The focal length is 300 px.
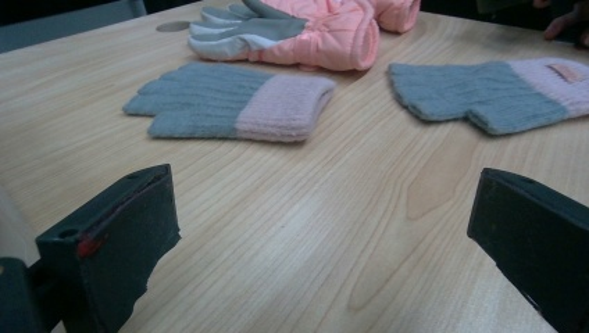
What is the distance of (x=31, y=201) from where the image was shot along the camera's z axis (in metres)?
0.172

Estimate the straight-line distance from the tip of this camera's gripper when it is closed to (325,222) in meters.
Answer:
0.048

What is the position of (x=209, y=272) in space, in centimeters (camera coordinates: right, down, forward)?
(-3.9, 4.8, 13.7)

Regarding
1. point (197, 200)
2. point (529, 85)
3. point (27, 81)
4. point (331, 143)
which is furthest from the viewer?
point (27, 81)

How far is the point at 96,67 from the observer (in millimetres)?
318

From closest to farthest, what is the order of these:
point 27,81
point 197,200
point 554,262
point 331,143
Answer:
point 554,262 → point 197,200 → point 331,143 → point 27,81

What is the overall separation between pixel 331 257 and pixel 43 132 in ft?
0.766

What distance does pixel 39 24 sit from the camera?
122.7cm

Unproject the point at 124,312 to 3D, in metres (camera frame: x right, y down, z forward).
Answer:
(-0.038, 0.033, 0.067)

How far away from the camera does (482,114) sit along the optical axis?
21.4 centimetres

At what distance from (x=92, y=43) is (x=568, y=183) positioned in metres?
0.484

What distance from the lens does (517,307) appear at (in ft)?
0.399

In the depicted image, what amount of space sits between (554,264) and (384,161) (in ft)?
0.426

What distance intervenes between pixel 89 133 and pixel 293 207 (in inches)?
6.68

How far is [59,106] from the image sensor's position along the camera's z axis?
25.7 cm

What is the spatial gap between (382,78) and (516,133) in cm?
11.7

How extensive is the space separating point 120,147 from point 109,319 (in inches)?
6.89

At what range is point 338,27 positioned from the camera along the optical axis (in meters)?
0.262

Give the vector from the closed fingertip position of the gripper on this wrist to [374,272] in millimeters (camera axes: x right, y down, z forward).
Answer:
(26, 40, 21)

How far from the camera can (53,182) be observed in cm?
18.4

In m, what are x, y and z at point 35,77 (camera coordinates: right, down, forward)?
(-0.261, -0.091, 0.302)

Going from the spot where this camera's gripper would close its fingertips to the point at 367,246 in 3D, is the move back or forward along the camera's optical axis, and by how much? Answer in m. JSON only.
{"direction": "forward", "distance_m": 0.031}

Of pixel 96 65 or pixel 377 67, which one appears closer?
pixel 377 67

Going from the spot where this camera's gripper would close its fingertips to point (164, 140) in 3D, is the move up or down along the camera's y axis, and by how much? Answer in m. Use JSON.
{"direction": "up", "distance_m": 0.026}

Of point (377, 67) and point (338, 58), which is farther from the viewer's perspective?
point (377, 67)

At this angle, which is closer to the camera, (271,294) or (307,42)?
(271,294)

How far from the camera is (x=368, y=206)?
16.4cm
